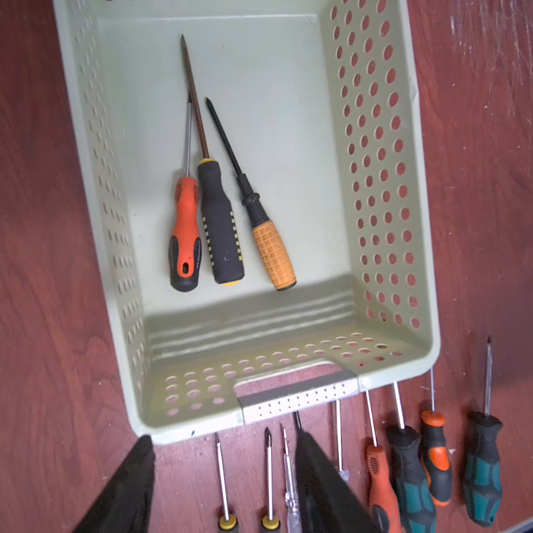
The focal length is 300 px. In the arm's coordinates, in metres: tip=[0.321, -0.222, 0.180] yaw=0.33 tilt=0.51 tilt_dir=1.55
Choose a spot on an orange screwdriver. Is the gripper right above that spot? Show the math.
Orange screwdriver: pixel (185, 241)
Spot straight below the gripper: (194, 333)
Offset right in the picture ≈ -0.008 m
Offset up in the picture ≈ 0.072 m
Picture right, in the arm's axes = (cos(yaw), sin(yaw)) = (cos(0.33), sin(0.33)) = (0.946, 0.324)
Picture up, in the arm's axes = (-sin(yaw), cos(yaw)) = (-0.324, 0.946)
Move = offset right · picture right + offset up · picture up = -0.008 · (0.946, 0.324) + 0.072 · (-0.324, 0.946) = (-0.031, 0.066) m
Goal = tip + move = (0.321, -0.222) + (-0.031, 0.066) = (0.290, -0.156) m
Length of the move = √((-0.031)² + 0.066²) = 0.073 m
Lined up (within 0.02 m)? 0.073 ≥ 0.02, so no
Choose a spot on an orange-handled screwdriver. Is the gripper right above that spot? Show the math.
Orange-handled screwdriver: pixel (383, 506)
Spot straight below the gripper: (194, 333)
Offset right in the picture ≈ 0.175 m
Offset up in the picture ≈ -0.156 m
Picture right, in the arm's axes = (cos(yaw), sin(yaw)) = (cos(0.33), sin(0.33)) = (0.946, 0.324)
Picture up, in the arm's axes = (-sin(yaw), cos(yaw)) = (-0.324, 0.946)
Move = offset right · picture right + offset up · picture up = 0.175 · (0.946, 0.324) + (-0.156) · (-0.324, 0.946) = (0.216, -0.091) m
Goal = tip + move = (0.321, -0.222) + (0.216, -0.091) = (0.537, -0.313) m
Length of the move = √(0.216² + (-0.091)²) = 0.234 m
Lined up (within 0.02 m)? 0.234 ≥ 0.02, so no
